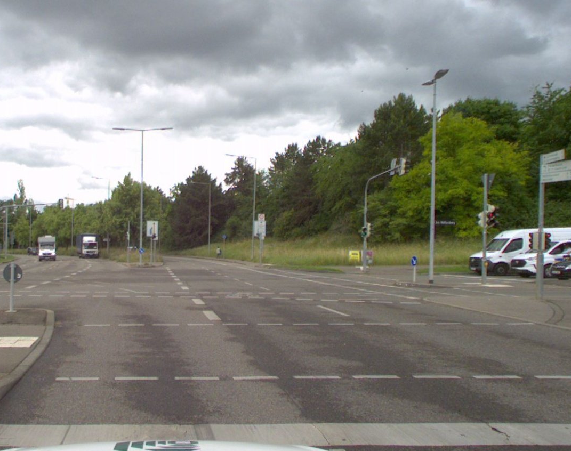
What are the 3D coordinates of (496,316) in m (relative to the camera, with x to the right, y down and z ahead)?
(4.20, 1.94, 12.42)

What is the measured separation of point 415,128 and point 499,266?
29.2 m

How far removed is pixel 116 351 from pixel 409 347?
14.3 feet

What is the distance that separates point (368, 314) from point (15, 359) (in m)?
8.01

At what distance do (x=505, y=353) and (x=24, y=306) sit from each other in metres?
10.2

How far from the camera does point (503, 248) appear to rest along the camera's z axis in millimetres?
32873

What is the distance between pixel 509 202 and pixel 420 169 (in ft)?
25.1

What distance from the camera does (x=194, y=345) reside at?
778cm

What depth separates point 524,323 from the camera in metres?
11.4

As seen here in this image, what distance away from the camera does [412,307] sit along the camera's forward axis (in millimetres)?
14092

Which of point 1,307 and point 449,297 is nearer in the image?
point 1,307

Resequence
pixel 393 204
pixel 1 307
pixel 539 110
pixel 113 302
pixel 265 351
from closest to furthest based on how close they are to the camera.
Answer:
pixel 265 351, pixel 1 307, pixel 113 302, pixel 393 204, pixel 539 110

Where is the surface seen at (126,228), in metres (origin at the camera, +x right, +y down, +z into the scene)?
(-18.83, 0.31, 58.16)

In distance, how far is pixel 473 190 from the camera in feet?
163

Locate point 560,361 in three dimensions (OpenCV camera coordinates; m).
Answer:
(3.40, 1.77, 7.87)

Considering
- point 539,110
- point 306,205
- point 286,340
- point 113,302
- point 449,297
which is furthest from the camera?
point 306,205

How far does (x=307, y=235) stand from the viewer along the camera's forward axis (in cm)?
7016

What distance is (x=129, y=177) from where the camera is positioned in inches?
2406

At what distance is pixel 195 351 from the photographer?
7.39 metres

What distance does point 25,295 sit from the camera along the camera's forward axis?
598 inches

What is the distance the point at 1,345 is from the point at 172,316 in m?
4.24

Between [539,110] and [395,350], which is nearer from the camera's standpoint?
[395,350]

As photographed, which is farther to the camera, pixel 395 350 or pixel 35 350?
pixel 395 350
